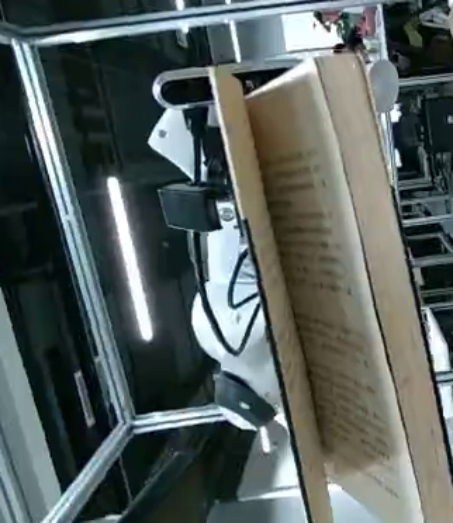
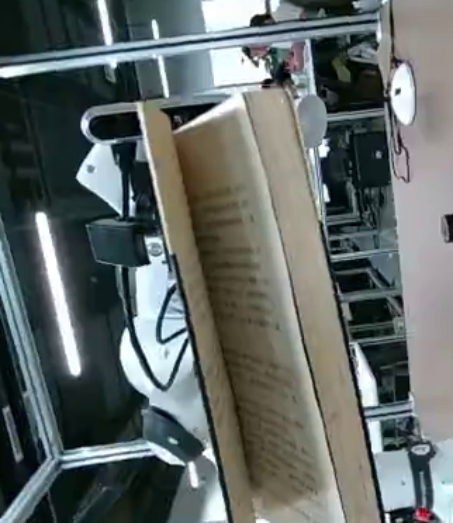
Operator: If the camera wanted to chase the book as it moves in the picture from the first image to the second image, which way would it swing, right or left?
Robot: Left.
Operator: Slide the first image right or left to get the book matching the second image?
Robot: Left.
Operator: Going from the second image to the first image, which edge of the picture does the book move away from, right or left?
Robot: Left.
